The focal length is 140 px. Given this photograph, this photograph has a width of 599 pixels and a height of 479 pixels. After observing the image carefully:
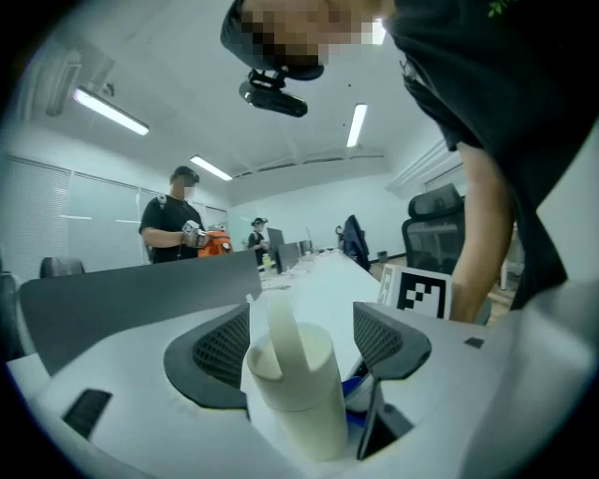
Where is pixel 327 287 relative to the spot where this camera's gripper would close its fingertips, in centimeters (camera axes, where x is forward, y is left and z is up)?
(55.0, -11.4, -18.8)

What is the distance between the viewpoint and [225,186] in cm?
373.9

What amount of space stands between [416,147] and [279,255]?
352.1 centimetres

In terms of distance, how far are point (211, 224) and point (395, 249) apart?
4649mm

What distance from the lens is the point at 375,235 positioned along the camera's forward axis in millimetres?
3348

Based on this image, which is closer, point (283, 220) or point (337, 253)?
point (337, 253)

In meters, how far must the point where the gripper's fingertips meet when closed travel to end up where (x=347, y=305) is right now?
0.409

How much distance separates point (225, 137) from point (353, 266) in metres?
3.262

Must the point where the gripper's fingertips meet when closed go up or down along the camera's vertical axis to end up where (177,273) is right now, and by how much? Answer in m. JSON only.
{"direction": "down", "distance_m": 0.034}

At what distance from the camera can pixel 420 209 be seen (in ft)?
2.188

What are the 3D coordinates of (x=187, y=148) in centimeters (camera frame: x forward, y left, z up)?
(224.4, 248.8, 196.6)

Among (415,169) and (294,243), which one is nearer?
(294,243)

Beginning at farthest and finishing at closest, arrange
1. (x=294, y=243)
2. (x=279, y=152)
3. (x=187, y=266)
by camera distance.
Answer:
(x=279, y=152)
(x=294, y=243)
(x=187, y=266)

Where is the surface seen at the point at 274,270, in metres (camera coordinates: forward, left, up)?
(1.251, 0.249, -0.297)

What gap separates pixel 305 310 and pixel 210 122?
3165 mm

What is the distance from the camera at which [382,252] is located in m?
3.185

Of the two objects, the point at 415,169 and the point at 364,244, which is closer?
the point at 364,244

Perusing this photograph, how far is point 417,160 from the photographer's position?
1.772m

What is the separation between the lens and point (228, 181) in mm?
3933

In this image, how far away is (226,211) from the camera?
12.121ft

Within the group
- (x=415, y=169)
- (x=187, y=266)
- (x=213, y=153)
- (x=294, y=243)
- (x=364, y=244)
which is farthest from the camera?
(x=213, y=153)

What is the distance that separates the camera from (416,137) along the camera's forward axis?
6.858 feet

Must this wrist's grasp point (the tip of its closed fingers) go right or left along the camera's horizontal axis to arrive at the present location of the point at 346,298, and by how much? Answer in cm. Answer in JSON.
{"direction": "right", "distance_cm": 16.2}

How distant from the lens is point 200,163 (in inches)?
80.60

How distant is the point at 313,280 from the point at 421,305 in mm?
745

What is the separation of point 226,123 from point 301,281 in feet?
9.923

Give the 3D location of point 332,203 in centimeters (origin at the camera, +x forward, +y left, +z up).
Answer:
(354.9, -79.4, 90.8)
